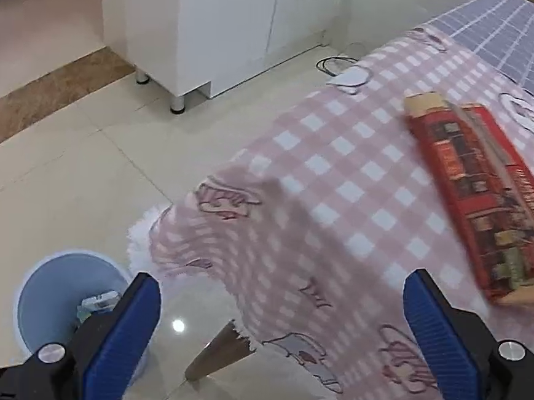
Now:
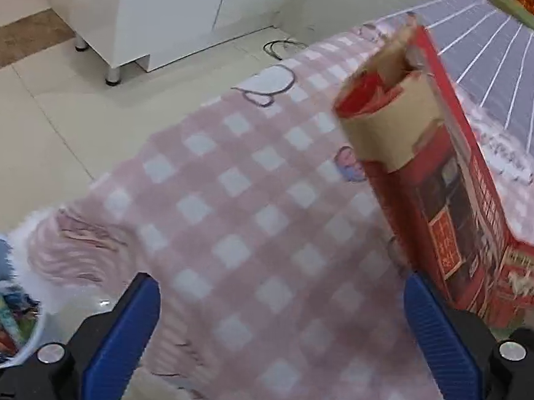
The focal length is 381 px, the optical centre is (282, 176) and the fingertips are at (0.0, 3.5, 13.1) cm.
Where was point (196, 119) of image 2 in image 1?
[305, 106]
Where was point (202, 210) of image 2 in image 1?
[324, 165]
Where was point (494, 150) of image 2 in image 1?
out of view
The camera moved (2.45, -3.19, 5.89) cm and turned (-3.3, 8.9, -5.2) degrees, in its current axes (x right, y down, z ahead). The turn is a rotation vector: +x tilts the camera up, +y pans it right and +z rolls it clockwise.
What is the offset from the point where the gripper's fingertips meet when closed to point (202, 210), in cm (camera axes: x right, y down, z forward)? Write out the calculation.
Same point in image 1: (324, 165)
Lens distortion: small
With the camera's turn undone = (324, 165) rotated by (3.3, -8.9, 5.2) degrees = (267, 144)
Parallax in y = 144 - 210 = -66 px
Pixels from centre = 144 - 176 = -32 px
Depth = (focal length * move down - pixels from centre * move ahead) / parallax = (381 * (-3.19) - (-32) * 5.89) / (-66) = (-1215.39 - (-188.48)) / (-66) = -1026.91 / (-66) = 15.6 cm
Right of the camera = (x - centre x) * depth / focal length = (202 - 282) * 15.6 / 381 = -3.3 cm
Down from the camera = (y - centre y) * depth / focal length = (210 - 176) * 15.6 / 381 = 1.4 cm
Offset = (right, down, depth) - fingertips = (-3.3, 1.4, 15.6) - (0.0, 3.5, 13.1) = (-3.3, -2.1, 2.5) cm
Between the fingers? no
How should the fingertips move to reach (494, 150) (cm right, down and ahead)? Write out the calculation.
Same point in image 1: out of view, so can't triangulate
Depth by eye ~ 28.8 cm
Right of the camera ~ 18.2 cm
Down from the camera ~ -2.2 cm
Offset = (right, down, depth) - fingertips = (18.2, -2.2, 28.8) - (0.0, 3.5, 13.1) = (18.2, -5.7, 15.7) cm
Between the fingers? no
